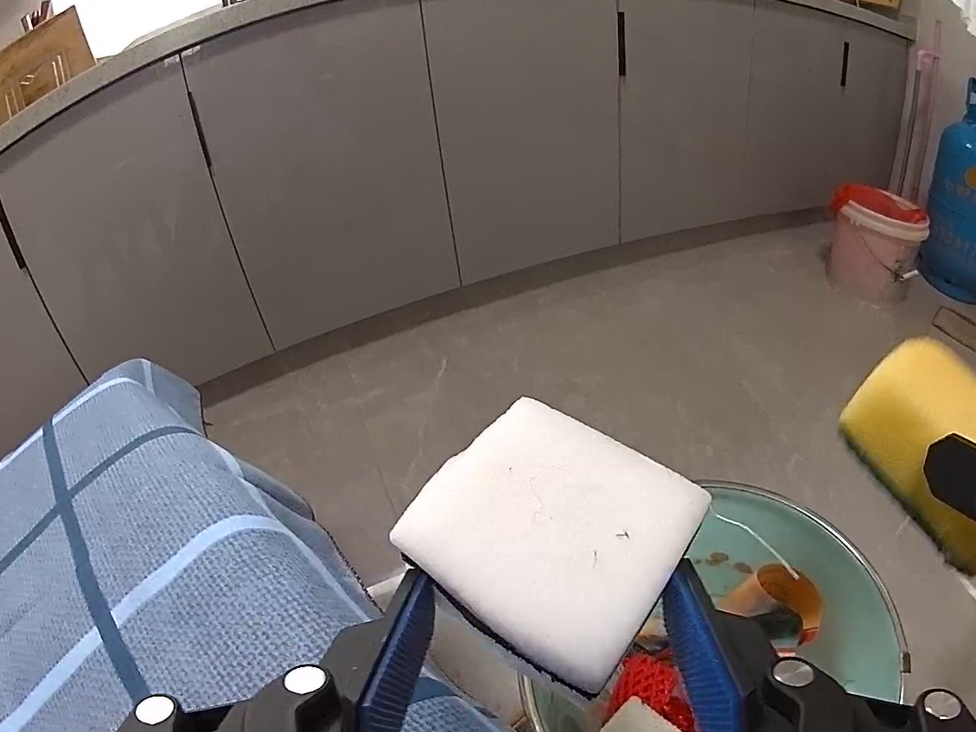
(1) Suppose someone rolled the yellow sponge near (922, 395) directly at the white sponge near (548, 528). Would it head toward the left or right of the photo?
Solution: left
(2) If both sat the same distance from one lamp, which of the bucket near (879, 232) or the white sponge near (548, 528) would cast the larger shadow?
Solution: the bucket
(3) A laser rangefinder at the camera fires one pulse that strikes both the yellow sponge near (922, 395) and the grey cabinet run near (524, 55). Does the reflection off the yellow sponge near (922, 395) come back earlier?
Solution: yes
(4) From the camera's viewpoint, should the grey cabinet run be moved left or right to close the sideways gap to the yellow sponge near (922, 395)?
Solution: right
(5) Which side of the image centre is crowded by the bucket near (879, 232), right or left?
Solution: right
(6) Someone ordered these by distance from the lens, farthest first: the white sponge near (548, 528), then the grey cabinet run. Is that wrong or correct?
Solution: wrong
